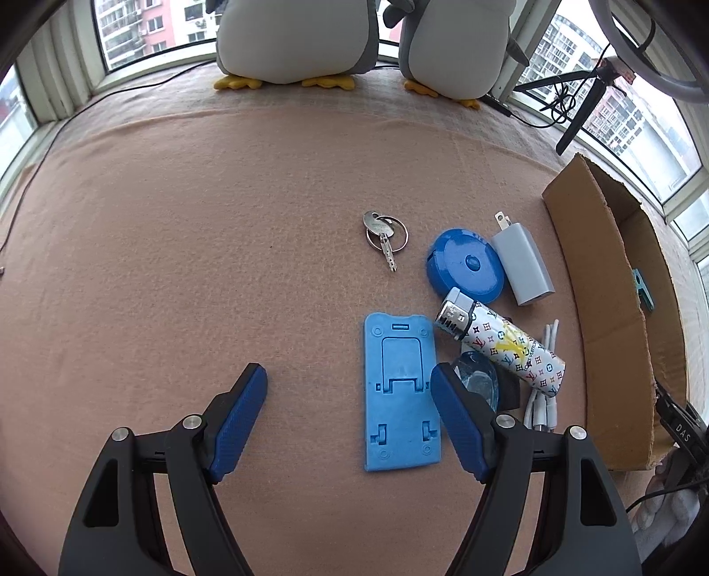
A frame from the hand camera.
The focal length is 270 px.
Operator: Say the depth of pixel <297, 160>. Roughly is fine.
Robot: About 17 centimetres
Operator: From this vantage point, how far off is the blanket at <177, 266>? Roughly is fine.
Robot: About 13 centimetres
Operator: The blue stand at <399, 395> and the blue round case at <465, 266>: which of them is farther from the lens?
Robot: The blue round case
Operator: camera to the grey charger at <523, 266> longer than camera to pixel <523, 162>? Return a boolean.
Robot: False
Operator: I'm trying to figure out if the patterned lighter at <505, 344> or pixel <413, 162> is closer to the camera. Which?
Robot: The patterned lighter at <505, 344>
